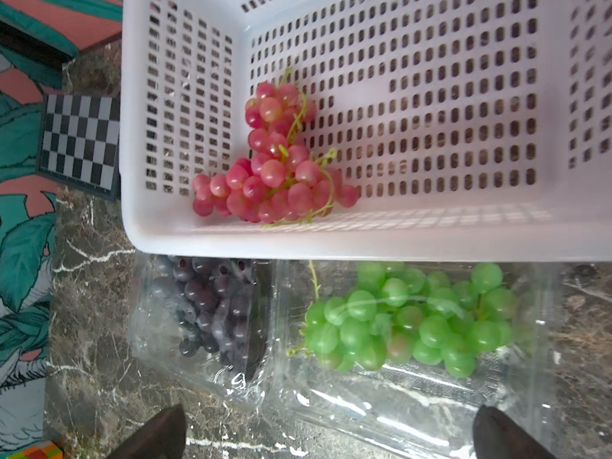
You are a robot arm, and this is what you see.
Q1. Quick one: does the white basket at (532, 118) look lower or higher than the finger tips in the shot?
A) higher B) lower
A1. A

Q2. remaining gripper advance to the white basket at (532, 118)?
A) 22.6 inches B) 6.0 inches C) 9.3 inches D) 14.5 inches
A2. B

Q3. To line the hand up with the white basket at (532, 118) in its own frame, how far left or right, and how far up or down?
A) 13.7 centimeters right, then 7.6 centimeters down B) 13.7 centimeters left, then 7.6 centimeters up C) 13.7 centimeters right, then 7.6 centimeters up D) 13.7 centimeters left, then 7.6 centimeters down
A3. C

